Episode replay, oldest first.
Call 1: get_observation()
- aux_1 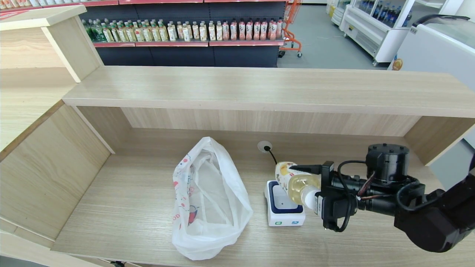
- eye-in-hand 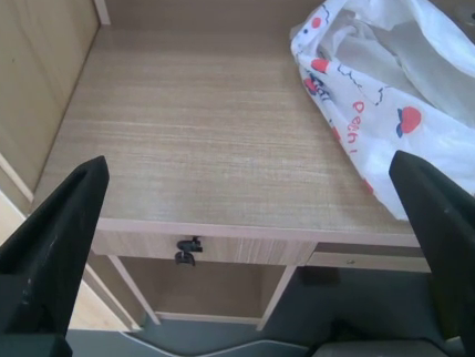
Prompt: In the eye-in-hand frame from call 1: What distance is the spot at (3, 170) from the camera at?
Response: Maybe 0.324 m.

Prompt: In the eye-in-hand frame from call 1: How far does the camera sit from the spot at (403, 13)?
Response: About 0.481 m from the camera.

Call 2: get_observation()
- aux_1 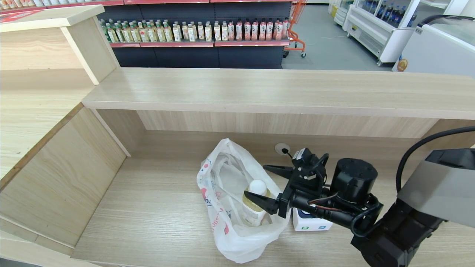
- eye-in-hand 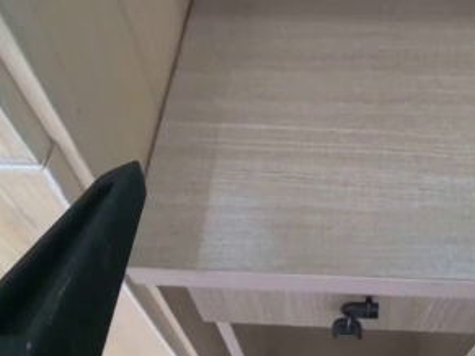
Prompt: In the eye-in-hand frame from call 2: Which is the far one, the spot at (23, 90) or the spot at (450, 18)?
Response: The spot at (450, 18), I'd say.

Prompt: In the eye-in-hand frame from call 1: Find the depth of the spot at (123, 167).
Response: The camera is 0.388 m from the spot at (123, 167).

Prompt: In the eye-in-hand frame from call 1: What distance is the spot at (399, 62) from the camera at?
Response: 0.492 m, roughly.

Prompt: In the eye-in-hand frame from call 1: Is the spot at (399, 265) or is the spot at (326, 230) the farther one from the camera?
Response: My answer is the spot at (399, 265).

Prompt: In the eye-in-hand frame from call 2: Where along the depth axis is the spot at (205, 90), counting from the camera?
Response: 0.452 m from the camera.

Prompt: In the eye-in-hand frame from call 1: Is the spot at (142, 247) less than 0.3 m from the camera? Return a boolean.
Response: False

